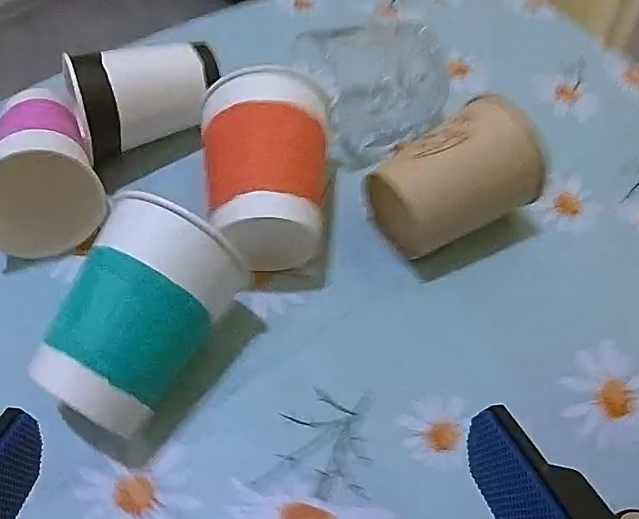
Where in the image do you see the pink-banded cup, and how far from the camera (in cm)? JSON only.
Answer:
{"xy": [36, 189], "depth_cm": 24.7}

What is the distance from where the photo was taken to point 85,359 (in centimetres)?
19.0

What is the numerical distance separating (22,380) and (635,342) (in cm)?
34.0

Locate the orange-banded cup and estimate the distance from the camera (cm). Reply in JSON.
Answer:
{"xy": [267, 167], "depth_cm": 25.1}

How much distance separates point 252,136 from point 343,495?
175 mm

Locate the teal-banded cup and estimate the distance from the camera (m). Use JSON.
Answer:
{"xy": [140, 323], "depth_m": 0.200}

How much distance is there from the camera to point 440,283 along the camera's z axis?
0.287 m

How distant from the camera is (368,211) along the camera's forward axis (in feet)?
0.989

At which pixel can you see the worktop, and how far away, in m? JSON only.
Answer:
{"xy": [343, 379], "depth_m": 0.252}

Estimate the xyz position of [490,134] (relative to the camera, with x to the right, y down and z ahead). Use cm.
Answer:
(9.1, -6.5, 26.7)

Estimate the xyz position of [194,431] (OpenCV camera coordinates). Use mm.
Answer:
(-56, 79, 232)

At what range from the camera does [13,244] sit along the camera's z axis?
0.862 ft

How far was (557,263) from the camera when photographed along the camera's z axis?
0.300m

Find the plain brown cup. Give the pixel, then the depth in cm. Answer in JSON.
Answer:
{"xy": [459, 189], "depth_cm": 26.1}

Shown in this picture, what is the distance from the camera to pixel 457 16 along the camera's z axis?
458mm

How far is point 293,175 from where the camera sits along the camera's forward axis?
0.254 m

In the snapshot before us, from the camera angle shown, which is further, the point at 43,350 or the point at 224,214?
the point at 224,214

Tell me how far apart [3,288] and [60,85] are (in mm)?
164

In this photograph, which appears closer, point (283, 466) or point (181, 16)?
point (283, 466)

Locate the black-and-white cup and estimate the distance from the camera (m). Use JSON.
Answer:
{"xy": [140, 98], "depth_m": 0.288}

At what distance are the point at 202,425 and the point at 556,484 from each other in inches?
7.20

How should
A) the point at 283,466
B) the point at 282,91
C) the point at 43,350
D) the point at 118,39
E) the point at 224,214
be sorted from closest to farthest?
1. the point at 43,350
2. the point at 283,466
3. the point at 224,214
4. the point at 282,91
5. the point at 118,39

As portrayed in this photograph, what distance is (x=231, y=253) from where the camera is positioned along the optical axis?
22.4 centimetres
